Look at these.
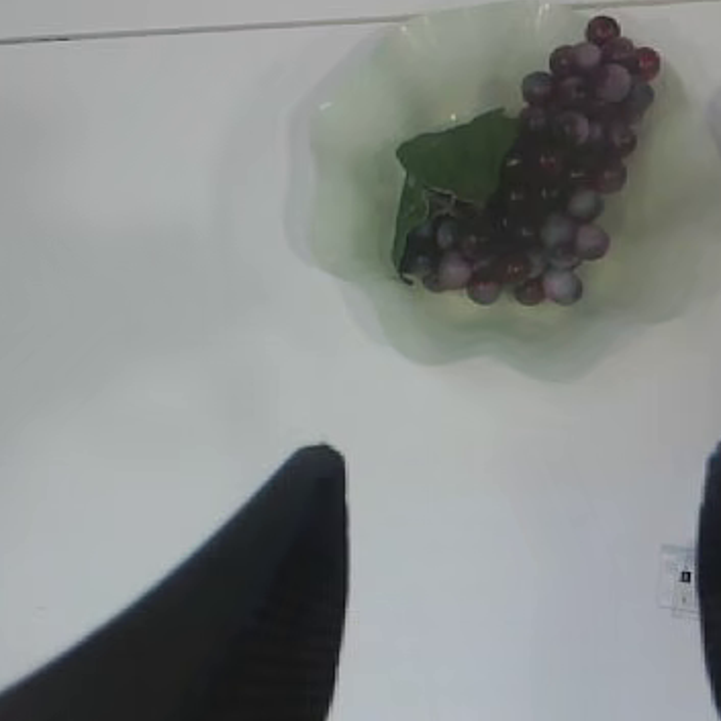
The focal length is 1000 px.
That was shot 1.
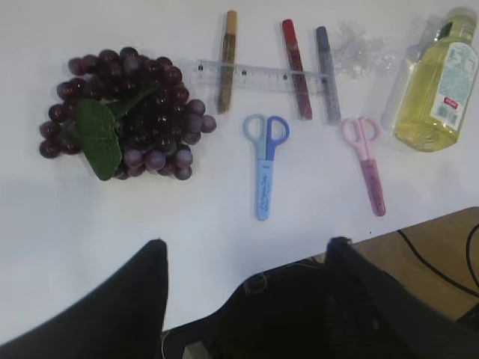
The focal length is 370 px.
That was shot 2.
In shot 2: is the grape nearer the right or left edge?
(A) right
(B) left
B
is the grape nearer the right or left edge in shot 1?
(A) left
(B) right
B
